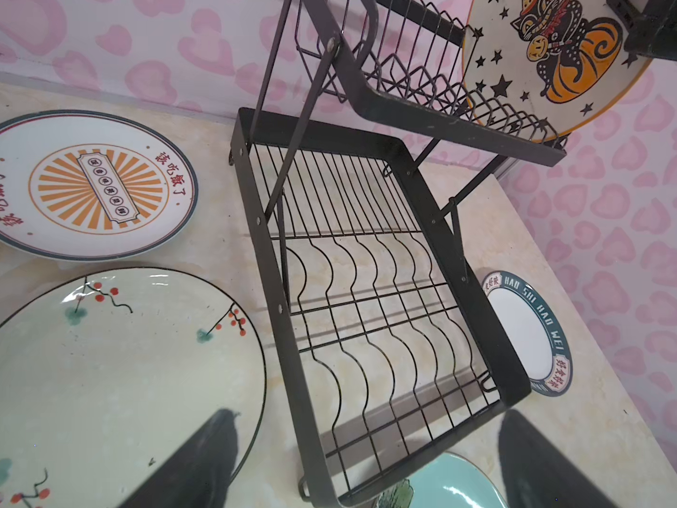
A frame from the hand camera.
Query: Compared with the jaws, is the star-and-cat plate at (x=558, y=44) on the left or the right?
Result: right
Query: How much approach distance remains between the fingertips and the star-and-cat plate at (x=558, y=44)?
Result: 27.8 centimeters
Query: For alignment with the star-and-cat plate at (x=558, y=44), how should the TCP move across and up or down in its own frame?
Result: 18.4 centimeters to the right; 11.1 centimeters up
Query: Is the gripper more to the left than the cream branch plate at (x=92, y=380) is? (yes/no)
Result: no
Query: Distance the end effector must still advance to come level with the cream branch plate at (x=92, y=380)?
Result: 12.0 centimeters
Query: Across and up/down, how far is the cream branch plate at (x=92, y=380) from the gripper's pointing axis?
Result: 21.0 centimeters to the left; 11.2 centimeters down
